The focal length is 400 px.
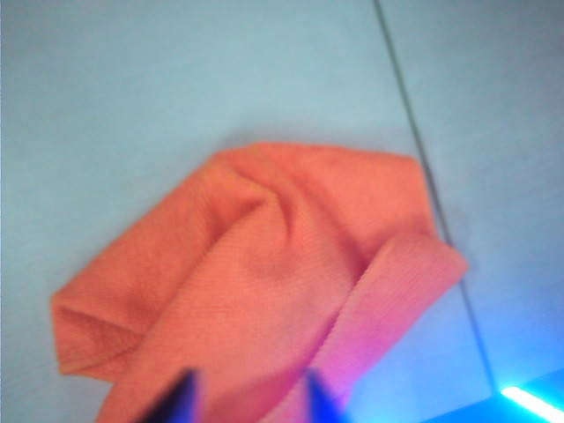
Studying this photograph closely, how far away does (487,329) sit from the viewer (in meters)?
0.228

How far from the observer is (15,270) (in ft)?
0.689

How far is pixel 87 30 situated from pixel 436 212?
213mm

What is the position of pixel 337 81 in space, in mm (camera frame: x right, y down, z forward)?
(27, -72, 221)

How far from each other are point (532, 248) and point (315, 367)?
144mm

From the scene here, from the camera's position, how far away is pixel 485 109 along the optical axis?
0.227 meters

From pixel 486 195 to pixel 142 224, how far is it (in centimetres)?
18.8

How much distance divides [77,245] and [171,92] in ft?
0.312

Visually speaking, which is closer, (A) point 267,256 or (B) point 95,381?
(A) point 267,256

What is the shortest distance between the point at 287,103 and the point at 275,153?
0.109ft

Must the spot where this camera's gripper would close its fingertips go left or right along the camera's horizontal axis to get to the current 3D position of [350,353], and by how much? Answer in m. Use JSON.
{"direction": "right", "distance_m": 0.038}

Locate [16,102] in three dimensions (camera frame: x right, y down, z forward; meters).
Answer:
(-0.143, -0.057, 0.210)

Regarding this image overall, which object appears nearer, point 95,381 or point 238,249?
point 238,249

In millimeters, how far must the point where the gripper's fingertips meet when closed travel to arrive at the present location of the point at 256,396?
98

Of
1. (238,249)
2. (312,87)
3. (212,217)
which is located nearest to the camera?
(238,249)

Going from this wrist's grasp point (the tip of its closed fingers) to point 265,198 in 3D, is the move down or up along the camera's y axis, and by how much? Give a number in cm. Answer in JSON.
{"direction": "up", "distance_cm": 4.4}

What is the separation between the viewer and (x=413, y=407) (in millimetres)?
226

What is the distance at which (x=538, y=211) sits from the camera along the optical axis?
229 mm

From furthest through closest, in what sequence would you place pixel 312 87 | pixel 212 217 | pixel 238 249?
1. pixel 312 87
2. pixel 212 217
3. pixel 238 249

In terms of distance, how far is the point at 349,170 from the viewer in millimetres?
207

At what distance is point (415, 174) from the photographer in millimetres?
210

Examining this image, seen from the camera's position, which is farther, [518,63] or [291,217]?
[518,63]

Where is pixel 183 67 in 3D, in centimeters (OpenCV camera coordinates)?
(-5.7, -7.8, 21.6)

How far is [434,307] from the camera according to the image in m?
0.225

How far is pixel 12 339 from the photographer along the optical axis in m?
0.210

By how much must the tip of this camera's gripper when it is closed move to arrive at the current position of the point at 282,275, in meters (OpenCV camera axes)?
(0.006, -0.010, 0.081)

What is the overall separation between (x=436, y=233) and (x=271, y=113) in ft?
0.369
